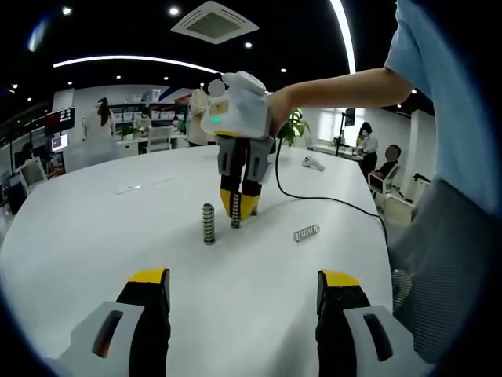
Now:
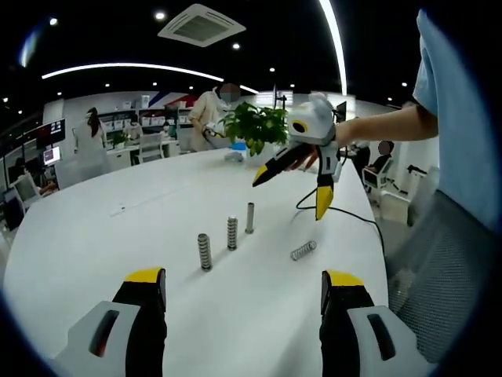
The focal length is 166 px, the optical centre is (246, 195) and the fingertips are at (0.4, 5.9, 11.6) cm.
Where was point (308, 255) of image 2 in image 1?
[311, 239]
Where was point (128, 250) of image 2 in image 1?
[130, 226]
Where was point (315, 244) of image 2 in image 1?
[319, 228]
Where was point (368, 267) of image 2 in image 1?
[370, 258]
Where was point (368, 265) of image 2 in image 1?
[371, 256]
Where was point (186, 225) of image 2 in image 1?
[190, 204]
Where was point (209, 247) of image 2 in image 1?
[213, 219]
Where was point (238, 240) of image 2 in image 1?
[242, 219]
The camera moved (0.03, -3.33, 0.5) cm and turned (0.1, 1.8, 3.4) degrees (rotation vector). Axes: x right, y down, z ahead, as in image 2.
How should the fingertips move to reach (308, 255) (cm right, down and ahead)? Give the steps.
In image 1: (311, 239)
Lens distortion: too large to triangulate
Depth by eye ~ 24.2 cm
Right of the camera ~ 10.0 cm
Down from the camera ~ 9.7 cm
From the fingertips = (right, down, depth) - fingertips = (10.0, 9.7, 24.2) - (0.4, 5.9, 11.6) = (9.6, 3.8, 12.6) cm
If I closed now, would that point be between the fingertips? no
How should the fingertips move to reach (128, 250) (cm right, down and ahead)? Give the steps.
In image 1: (130, 226)
Lens distortion: too large to triangulate
Depth by eye ~ 22.3 cm
Right of the camera ~ -20.6 cm
Down from the camera ~ 9.4 cm
From the fingertips = (right, down, depth) - fingertips = (-20.6, 9.4, 22.3) - (0.4, 5.9, 11.6) = (-21.0, 3.5, 10.7) cm
If I closed now, would that point be between the fingertips? no
